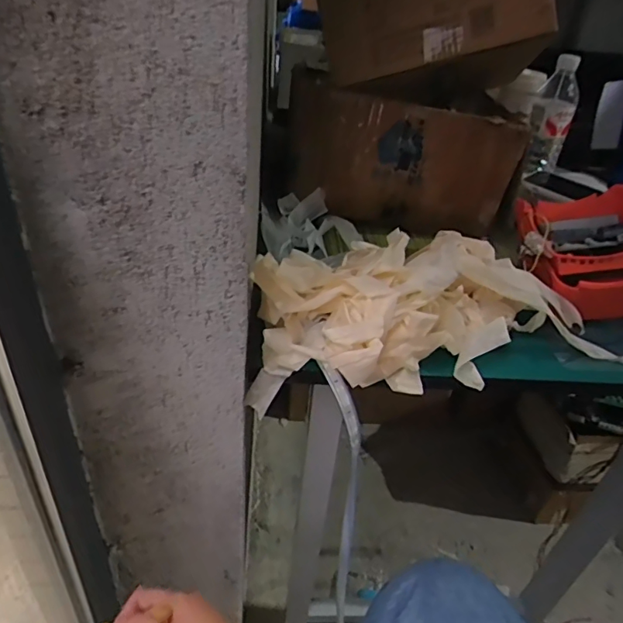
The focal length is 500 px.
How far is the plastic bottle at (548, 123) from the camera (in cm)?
86.0
